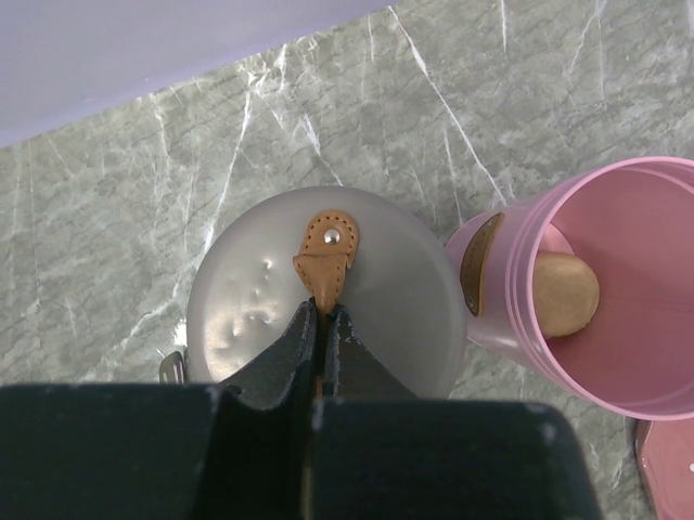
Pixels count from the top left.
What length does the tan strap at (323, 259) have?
Looks like 3.2 cm.

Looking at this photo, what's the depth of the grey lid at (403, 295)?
It's about 15.5 cm away.

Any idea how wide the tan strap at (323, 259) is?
1.9 cm or so.

